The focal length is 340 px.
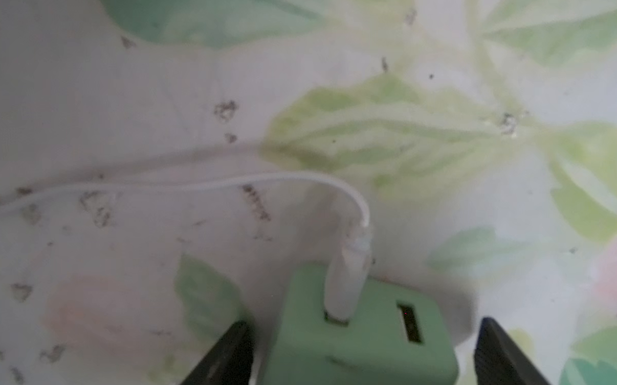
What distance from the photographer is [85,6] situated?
7.4 centimetres

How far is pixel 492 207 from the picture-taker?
0.082m

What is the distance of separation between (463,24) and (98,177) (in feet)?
0.292

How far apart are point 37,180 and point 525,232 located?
119 millimetres

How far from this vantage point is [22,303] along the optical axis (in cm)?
10.6

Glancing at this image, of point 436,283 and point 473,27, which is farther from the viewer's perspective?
point 436,283

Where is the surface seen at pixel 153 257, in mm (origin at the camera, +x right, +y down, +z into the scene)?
(-38, 14, 97)

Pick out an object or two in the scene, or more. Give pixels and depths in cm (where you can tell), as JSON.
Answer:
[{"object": "white cable", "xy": [178, 187]}, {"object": "green charger", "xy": [355, 370], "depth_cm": 7.2}]

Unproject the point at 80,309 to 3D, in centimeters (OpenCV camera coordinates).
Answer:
(-5.8, 2.7, 10.6)

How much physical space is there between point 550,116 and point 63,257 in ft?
0.404

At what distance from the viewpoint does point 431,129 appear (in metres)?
0.076

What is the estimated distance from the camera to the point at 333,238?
3.54 inches

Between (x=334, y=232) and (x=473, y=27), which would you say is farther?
(x=334, y=232)

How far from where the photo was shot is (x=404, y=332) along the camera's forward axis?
0.258ft

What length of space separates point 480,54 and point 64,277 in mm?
114

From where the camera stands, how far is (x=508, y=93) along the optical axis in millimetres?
71

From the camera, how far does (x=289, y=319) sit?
7.5 cm
